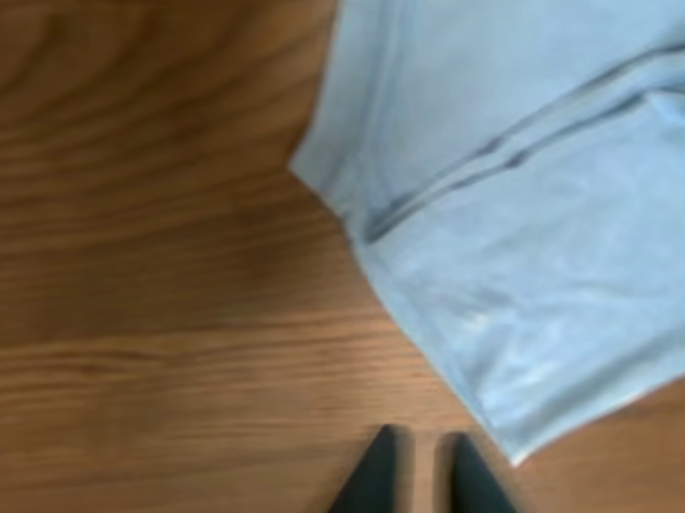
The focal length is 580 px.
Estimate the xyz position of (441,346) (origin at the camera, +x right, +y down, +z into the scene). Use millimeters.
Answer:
(44, 40, 253)

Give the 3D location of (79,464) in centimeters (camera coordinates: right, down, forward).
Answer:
(-11.6, 9.3, 27.9)

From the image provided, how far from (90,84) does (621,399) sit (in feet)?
0.847

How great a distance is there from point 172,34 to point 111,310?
111mm

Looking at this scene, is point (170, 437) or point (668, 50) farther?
point (170, 437)

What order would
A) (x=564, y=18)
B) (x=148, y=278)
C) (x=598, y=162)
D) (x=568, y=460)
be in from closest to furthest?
(x=564, y=18), (x=598, y=162), (x=148, y=278), (x=568, y=460)

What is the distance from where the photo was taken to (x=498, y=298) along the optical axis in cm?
24.2

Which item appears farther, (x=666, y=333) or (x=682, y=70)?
(x=666, y=333)

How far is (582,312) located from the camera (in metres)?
0.245

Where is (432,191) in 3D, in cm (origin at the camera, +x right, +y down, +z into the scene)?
(3.5, -2.5, 22.2)

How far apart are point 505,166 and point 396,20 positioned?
0.067m

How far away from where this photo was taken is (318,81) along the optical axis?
205 mm

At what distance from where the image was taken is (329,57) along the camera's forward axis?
201mm

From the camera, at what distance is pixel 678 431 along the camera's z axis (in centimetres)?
27.9

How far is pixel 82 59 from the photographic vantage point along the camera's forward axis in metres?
0.203

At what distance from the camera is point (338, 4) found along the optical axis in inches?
7.61

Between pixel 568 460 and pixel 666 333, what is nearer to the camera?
pixel 666 333

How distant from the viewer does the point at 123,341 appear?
251 millimetres

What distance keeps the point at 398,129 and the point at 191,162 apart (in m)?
0.076

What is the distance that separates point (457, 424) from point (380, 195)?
0.123 m

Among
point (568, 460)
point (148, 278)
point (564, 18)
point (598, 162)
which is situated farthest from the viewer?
point (568, 460)

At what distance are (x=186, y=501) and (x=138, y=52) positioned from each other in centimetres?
20.6

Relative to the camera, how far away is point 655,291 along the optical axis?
9.41 inches
